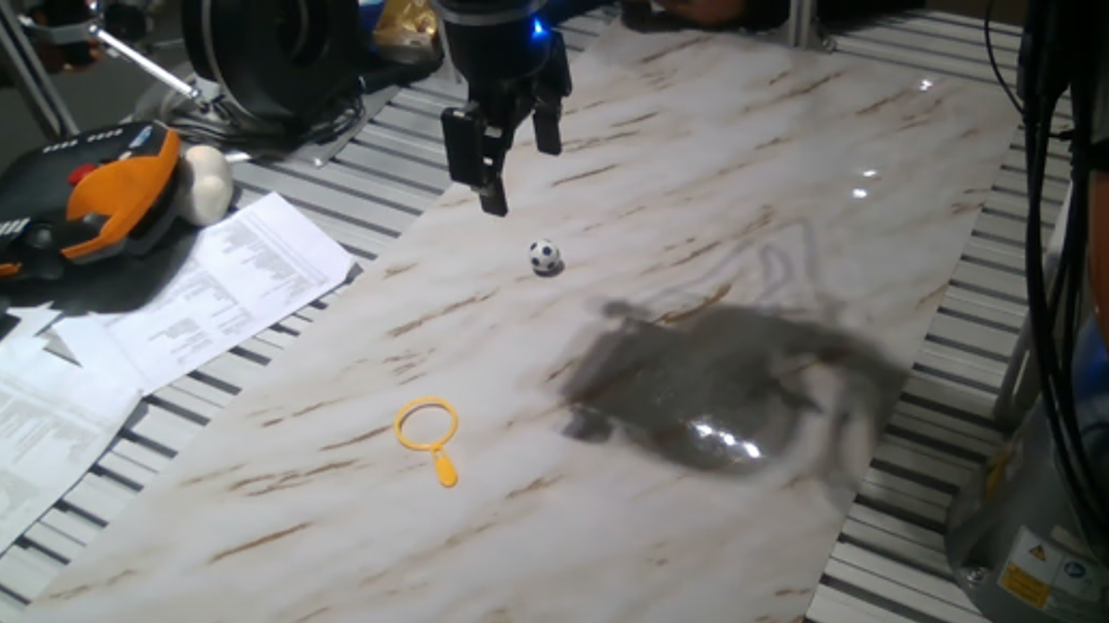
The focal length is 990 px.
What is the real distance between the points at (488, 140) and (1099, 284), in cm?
45.9
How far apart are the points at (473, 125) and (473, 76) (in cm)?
3.7
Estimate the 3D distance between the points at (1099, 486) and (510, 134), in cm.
49.9
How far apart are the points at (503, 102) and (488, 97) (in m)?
0.019
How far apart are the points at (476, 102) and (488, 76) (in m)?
0.024
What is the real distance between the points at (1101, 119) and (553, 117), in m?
0.469
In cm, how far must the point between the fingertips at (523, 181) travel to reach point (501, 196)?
5.0
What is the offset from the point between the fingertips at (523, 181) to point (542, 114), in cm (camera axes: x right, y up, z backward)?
1.7, 5.6, 0.3
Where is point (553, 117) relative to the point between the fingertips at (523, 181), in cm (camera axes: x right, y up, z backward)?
2.6, 5.4, 0.2
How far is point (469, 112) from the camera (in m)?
0.733
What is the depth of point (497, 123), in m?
0.763
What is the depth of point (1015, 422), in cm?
72.8
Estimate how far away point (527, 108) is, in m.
0.791
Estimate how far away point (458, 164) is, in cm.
76.1
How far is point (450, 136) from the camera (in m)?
0.740
